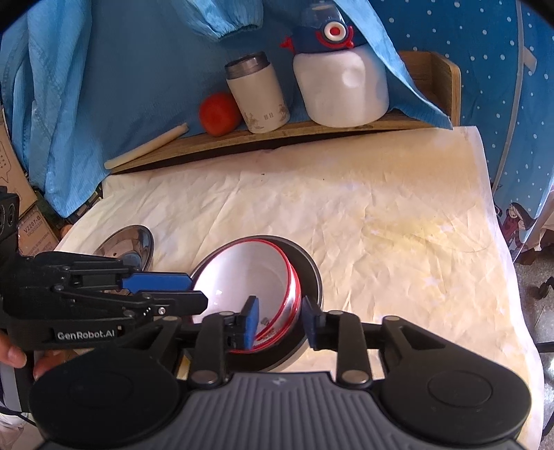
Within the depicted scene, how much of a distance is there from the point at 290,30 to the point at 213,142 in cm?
21.3

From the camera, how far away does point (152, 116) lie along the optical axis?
44.0 centimetres

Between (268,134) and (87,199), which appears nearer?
(268,134)

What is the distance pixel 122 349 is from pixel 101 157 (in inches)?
23.45

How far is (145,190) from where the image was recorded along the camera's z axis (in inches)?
19.40

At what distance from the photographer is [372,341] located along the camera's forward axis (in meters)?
0.089

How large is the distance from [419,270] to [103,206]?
25.12 inches

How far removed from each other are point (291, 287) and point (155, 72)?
454mm

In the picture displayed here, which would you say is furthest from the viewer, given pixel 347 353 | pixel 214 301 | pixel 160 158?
pixel 160 158

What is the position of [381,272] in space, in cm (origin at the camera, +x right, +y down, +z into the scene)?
(9.4, 3.0, 22.4)

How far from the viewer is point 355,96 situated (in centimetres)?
24.6

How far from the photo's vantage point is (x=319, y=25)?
19.3 centimetres

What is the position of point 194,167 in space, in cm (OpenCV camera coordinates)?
(-16.1, -13.8, 45.5)

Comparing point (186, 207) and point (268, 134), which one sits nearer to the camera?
point (268, 134)

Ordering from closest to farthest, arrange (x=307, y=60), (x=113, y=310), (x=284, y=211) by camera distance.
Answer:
1. (x=113, y=310)
2. (x=307, y=60)
3. (x=284, y=211)

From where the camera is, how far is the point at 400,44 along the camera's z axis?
0.871 ft

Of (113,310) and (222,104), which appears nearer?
(113,310)

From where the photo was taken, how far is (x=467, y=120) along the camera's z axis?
313mm

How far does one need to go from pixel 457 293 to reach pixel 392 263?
7.0cm

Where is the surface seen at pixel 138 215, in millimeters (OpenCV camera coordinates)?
(-269, -48, 435)

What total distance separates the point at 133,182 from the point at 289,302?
52.5 centimetres

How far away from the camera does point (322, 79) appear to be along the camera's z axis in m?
0.241

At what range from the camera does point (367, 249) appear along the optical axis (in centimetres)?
24.6
